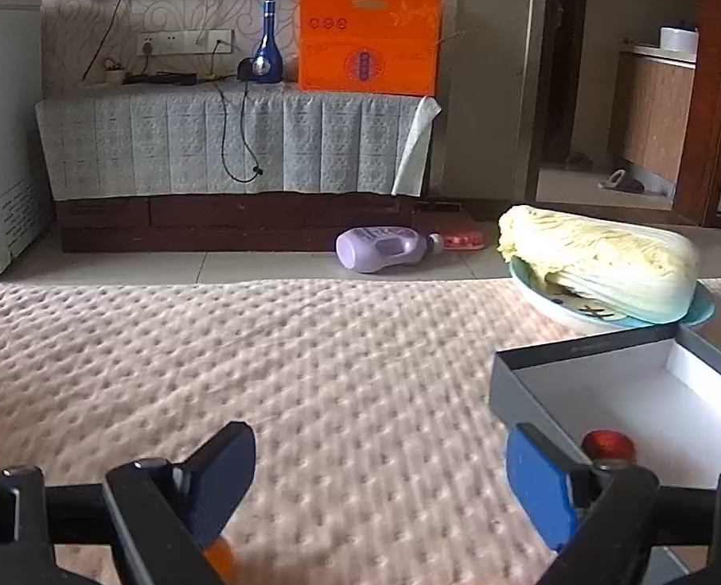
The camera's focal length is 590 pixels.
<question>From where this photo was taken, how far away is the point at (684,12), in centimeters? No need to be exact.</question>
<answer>315 cm</answer>
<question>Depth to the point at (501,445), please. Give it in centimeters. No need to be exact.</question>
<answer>36 cm</answer>
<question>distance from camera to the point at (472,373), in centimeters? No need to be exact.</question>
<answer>44 cm</answer>
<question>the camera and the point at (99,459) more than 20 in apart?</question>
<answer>no</answer>
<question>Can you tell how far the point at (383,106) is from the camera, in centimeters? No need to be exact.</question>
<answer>170 cm</answer>
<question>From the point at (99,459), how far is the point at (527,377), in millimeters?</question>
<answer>282 mm</answer>
